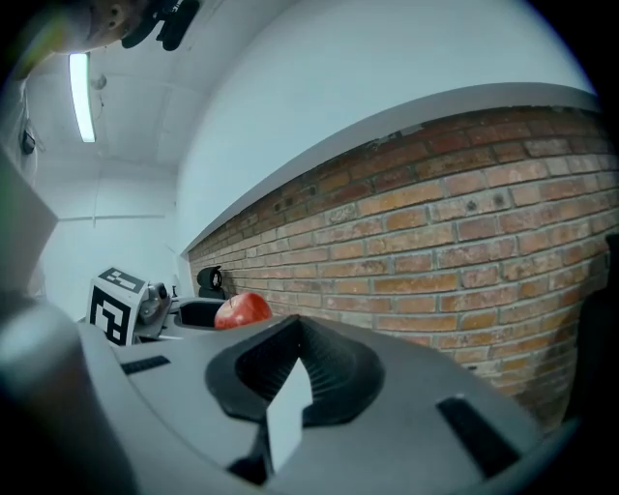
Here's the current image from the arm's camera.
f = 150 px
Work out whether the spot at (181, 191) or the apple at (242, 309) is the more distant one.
the spot at (181, 191)
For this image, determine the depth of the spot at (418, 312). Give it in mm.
319 mm
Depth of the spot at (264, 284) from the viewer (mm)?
691 mm
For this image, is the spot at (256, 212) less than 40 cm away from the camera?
no
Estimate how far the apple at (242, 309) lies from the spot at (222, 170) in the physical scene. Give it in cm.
71.7 cm
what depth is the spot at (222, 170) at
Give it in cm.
60.7 cm
